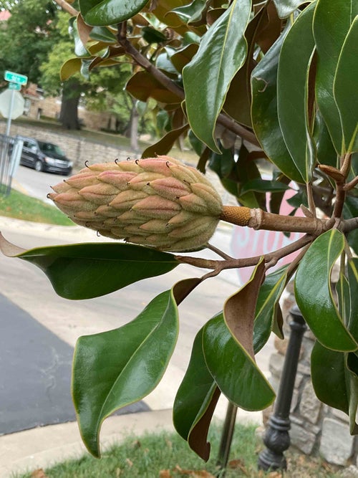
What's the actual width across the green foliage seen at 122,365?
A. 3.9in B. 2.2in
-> B.
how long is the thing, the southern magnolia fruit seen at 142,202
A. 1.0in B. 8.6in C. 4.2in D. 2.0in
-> C.
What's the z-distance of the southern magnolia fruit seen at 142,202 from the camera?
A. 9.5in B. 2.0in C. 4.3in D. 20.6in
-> D.
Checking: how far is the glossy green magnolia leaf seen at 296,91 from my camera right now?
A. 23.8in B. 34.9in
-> A.
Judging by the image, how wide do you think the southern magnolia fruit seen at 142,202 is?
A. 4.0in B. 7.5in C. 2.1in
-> C.
